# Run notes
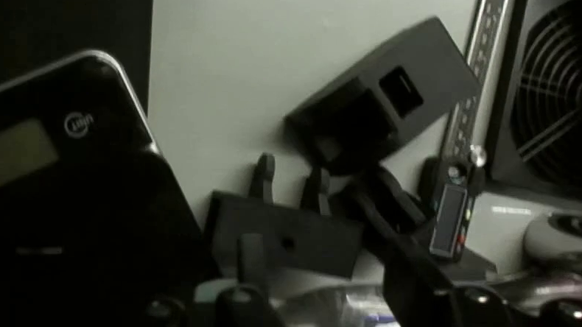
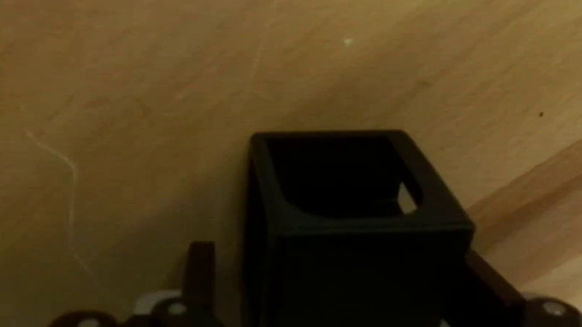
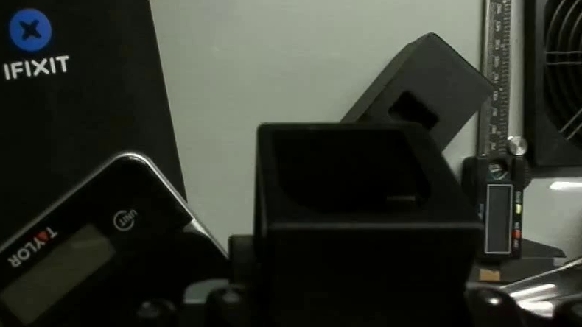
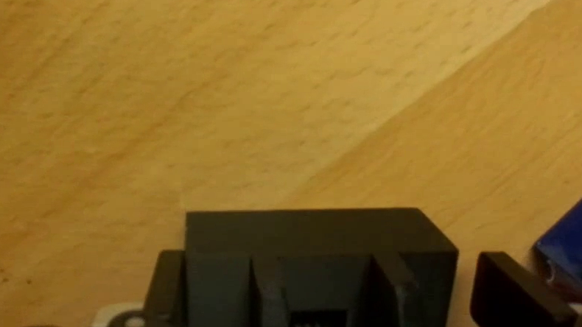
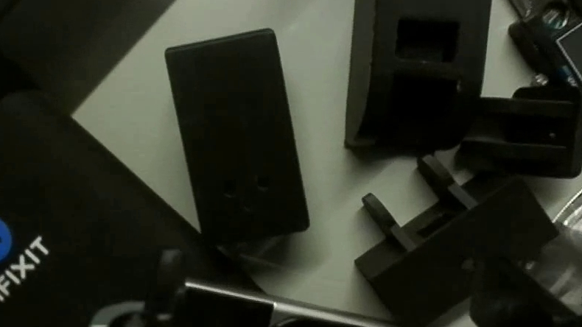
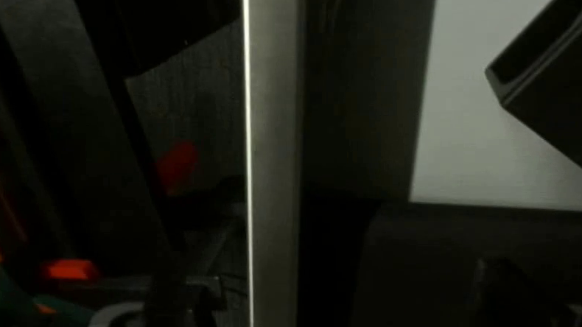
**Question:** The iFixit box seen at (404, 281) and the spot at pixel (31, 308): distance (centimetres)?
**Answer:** 18.5 centimetres

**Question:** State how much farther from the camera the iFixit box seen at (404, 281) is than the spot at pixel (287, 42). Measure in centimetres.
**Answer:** 6.3 centimetres

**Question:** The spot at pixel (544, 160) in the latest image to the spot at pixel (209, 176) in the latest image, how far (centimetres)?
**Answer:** 99.1 centimetres

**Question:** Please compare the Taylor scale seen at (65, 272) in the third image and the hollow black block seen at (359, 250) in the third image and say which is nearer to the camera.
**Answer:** The hollow black block

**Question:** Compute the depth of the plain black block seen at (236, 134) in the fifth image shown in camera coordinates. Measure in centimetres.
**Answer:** 21.5 centimetres

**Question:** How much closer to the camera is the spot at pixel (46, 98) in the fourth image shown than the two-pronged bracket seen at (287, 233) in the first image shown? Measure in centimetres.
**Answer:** 12.1 centimetres

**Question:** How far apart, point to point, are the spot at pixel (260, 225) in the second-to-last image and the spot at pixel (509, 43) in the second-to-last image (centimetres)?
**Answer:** 14.8 centimetres

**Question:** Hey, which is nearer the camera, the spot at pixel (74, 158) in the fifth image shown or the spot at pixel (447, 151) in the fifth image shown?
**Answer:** The spot at pixel (74, 158) in the fifth image shown

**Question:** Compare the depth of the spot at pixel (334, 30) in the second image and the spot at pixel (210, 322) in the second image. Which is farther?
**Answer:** The spot at pixel (334, 30) in the second image

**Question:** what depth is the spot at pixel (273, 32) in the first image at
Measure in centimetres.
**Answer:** 30.4 centimetres

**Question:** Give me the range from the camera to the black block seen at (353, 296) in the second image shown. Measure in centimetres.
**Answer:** 13.1 centimetres

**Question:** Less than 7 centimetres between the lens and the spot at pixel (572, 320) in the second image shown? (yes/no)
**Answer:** No

